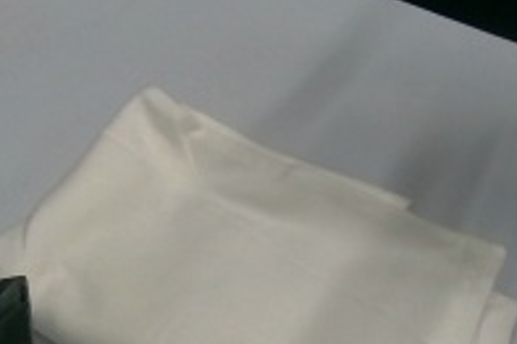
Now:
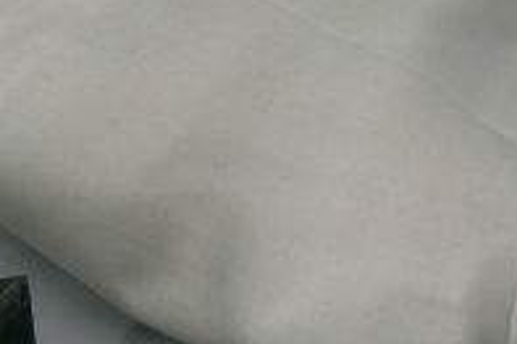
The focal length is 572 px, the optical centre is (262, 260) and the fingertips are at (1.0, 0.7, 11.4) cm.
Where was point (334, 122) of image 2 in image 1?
out of view
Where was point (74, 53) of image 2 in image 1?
[200, 311]
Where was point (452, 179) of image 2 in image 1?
out of view
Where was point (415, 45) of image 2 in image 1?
[392, 298]
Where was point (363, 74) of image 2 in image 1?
[359, 317]
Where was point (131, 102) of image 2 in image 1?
[231, 339]
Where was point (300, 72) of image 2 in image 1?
[323, 316]
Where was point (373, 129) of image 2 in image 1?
out of view
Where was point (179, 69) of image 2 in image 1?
[256, 317]
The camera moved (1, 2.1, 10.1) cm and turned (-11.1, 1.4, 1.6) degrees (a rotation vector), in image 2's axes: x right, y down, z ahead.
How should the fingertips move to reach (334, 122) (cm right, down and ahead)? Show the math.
Match in image 1: out of view, so can't triangulate
Estimated depth ≈ 12.6 cm
Right of the camera = (x − centre x) × depth / focal length = (334 − 262) × 12.6 / 572 = 1.6 cm
Down from the camera = (y − centre y) × depth / focal length = (122 − 260) × 12.6 / 572 = -3.0 cm
Offset = (right, down, depth) − fingertips = (1.6, -3.0, 12.6) − (1.0, 0.7, 11.4) = (0.6, -3.7, 1.2) cm
Between the fingers? no
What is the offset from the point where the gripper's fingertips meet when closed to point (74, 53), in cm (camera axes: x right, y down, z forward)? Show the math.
Match in image 1: (200, 311)
Lens distortion: small
With the camera's turn undone = (200, 311) rotated by (11.1, -1.4, -1.6) degrees = (186, 202)
Parallax in y = 202 − 53 = 149 px
Pixels from centre = 202 − 260 = -58 px
Depth = (focal length × move down − pixels from centre × move ahead) / parallax = (572 × 2.1 − (-58) × 10.1) / 149 = (1201.2 − (-585.8)) / 149 = 1787 / 149 = 12.0 cm
Right of the camera = (x − centre x) × depth / focal length = (74 − 262) × 12.0 / 572 = -3.9 cm
Down from the camera = (y − centre y) × depth / focal length = (53 − 260) × 12.0 / 572 = -4.3 cm
Offset = (right, down, depth) − fingertips = (-3.9, -4.3, 12.0) − (1.0, 0.7, 11.4) = (-4.9, -5.0, 0.6) cm
Between the fingers? no
